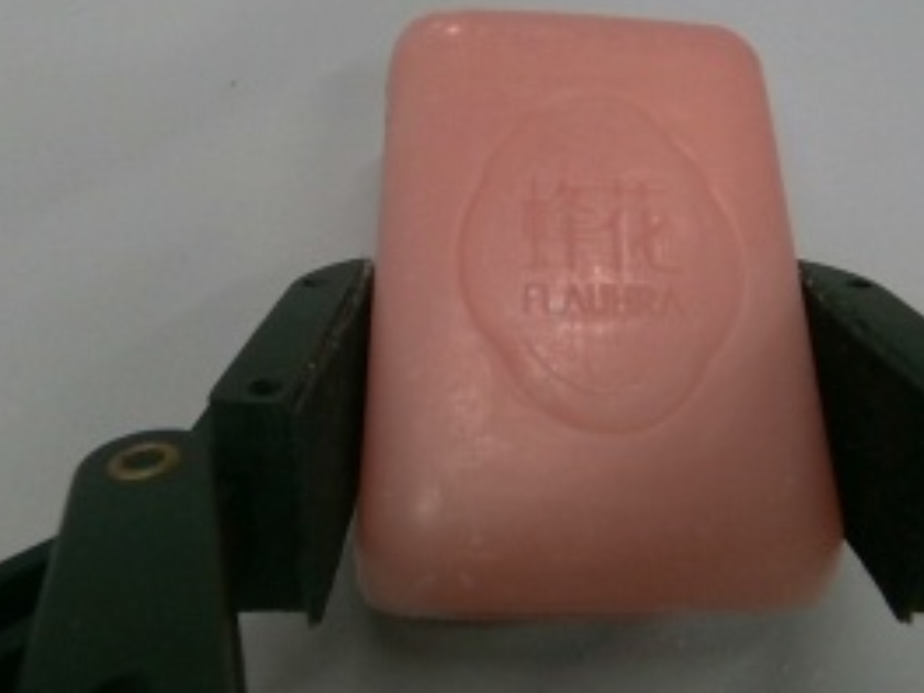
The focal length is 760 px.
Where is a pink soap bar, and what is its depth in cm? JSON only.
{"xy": [596, 474], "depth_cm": 7.5}
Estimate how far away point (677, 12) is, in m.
0.142
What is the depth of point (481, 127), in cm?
8.8
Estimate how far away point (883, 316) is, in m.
0.080
